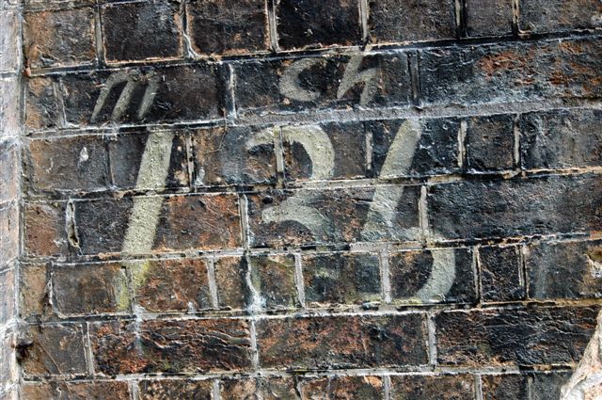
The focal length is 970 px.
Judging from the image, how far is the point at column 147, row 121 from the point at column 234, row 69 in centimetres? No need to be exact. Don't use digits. fourteen centimetres
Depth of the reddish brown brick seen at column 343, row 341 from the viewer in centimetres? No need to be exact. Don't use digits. one hundred thirty-one centimetres
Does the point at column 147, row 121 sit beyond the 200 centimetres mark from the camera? no
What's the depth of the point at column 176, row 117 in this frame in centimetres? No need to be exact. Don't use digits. one hundred thirty centimetres
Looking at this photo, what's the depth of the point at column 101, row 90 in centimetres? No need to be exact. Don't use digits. one hundred thirty-one centimetres
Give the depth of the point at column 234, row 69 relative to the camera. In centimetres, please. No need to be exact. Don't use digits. one hundred twenty-nine centimetres
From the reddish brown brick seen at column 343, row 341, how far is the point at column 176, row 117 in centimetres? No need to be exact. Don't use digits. thirty-eight centimetres
